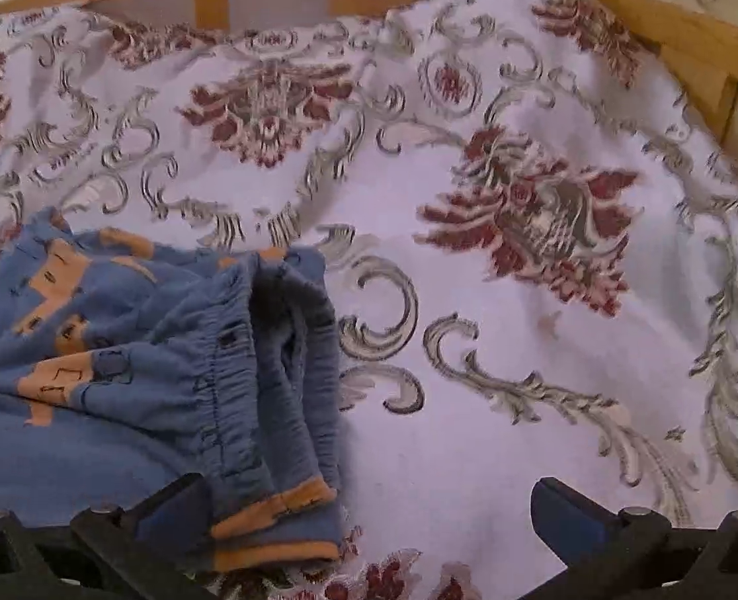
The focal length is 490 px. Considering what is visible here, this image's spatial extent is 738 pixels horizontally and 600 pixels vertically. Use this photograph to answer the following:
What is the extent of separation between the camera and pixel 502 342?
0.235m

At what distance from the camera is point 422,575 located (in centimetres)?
14.8

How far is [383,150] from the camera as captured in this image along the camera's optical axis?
15.18 inches

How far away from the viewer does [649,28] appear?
1.562ft

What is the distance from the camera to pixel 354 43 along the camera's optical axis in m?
0.541

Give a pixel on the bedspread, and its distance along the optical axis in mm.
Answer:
(564, 337), 236 mm

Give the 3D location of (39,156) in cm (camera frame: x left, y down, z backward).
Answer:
(32.5, -15.4, -39.9)

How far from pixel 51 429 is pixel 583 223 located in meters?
0.315

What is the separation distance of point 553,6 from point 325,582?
1.863 feet

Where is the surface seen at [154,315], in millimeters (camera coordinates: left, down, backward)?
(101, 5, -218)

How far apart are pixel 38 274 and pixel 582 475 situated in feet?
0.994

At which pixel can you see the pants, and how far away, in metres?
[134, 384], 0.182 metres

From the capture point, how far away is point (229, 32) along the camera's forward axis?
1.982 ft

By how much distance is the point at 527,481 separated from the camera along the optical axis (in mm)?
174

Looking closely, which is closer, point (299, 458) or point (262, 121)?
point (299, 458)

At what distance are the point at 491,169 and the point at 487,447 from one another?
0.243 metres

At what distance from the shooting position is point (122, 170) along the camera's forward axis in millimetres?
365

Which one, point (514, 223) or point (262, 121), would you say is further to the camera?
point (262, 121)

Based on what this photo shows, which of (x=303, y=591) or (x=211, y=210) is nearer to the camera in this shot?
(x=303, y=591)
